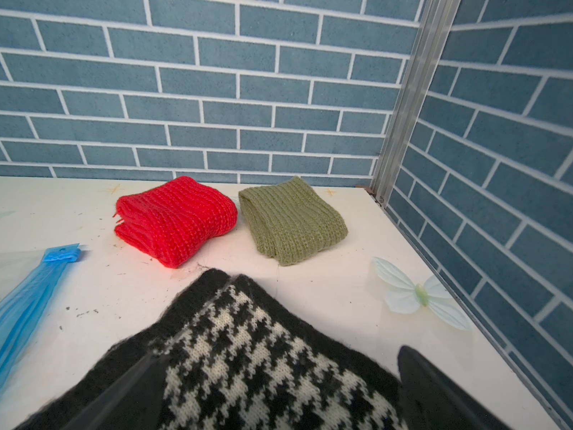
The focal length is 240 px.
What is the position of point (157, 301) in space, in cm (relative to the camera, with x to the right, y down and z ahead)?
(-12.8, 8.0, 23.0)

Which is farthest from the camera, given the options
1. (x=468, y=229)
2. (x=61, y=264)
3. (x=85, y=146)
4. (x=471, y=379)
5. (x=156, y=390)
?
(x=85, y=146)

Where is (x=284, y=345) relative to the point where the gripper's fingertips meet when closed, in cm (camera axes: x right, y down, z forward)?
(0.3, 3.3, 7.5)

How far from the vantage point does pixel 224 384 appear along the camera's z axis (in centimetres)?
14.7

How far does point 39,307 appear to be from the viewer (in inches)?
8.13

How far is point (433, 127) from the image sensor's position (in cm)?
41.1

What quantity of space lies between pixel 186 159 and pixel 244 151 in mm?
107

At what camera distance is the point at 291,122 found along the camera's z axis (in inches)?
17.29

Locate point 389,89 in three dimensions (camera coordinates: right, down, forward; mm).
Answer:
(180, -207, 444)

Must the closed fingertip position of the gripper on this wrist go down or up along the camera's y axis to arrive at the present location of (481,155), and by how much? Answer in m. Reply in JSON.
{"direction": "up", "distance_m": 0.125}

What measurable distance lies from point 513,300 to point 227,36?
491mm

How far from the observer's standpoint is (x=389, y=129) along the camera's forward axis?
47.8 centimetres

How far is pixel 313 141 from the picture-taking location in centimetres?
46.5

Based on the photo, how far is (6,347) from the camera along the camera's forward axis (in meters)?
0.177

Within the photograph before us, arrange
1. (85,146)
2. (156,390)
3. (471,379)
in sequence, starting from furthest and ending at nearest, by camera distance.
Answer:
(85,146), (471,379), (156,390)

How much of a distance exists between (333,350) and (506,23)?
1.314 ft

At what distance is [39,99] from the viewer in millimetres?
354

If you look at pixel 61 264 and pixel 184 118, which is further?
pixel 184 118

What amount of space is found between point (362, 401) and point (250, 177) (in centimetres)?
39.3

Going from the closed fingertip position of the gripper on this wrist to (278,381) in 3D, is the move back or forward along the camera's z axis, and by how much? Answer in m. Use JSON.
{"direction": "forward", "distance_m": 0.055}

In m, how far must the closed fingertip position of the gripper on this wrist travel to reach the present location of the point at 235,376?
0.077

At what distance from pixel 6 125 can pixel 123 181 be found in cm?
18.7

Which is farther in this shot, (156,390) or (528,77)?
(528,77)

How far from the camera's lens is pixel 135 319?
21.3cm

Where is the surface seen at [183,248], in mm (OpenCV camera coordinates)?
(-112, 34, 253)

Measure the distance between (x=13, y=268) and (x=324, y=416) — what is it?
1.083 ft
